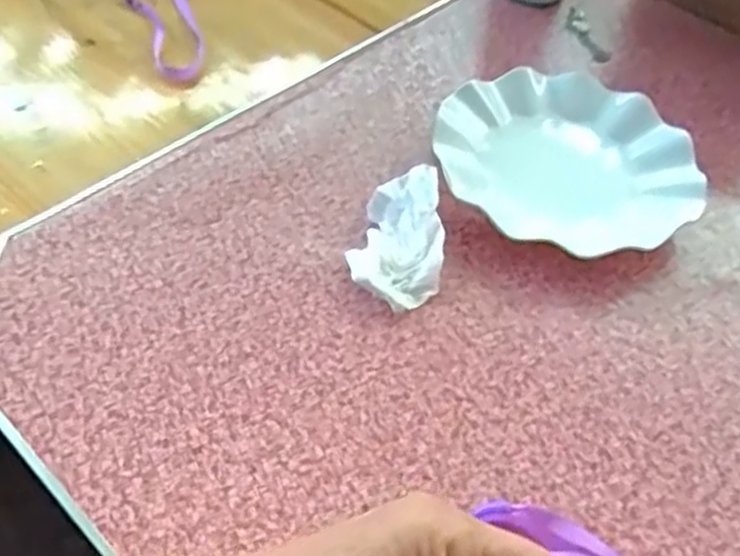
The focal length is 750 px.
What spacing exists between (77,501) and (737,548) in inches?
13.11

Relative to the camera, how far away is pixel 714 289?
48.9 centimetres

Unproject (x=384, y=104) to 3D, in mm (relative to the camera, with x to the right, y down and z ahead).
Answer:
(11, -135, 584)

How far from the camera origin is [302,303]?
459mm

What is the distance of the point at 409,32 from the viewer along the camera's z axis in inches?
25.35

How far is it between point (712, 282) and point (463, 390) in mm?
194

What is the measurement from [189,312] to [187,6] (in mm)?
371

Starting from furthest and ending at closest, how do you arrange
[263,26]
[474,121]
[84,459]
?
[263,26] > [474,121] > [84,459]

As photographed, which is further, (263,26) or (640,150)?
(263,26)

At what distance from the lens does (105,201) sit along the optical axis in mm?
502

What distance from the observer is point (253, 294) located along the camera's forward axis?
461 millimetres

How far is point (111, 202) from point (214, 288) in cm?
10.4

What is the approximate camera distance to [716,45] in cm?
66.8

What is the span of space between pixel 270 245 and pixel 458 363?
0.144m

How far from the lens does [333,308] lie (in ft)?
1.502

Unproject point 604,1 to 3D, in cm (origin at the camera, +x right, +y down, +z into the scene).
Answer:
(22.0, -26.0, 70.5)

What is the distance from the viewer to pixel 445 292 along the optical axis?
47.2cm

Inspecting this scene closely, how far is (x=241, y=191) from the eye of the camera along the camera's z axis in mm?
513

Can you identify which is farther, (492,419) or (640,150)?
(640,150)

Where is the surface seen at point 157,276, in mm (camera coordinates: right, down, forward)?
(-131, -1, 464)

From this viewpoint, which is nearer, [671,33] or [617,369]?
[617,369]

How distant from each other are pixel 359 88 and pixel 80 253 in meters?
0.248

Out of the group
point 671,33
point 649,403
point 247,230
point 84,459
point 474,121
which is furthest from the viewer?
point 671,33
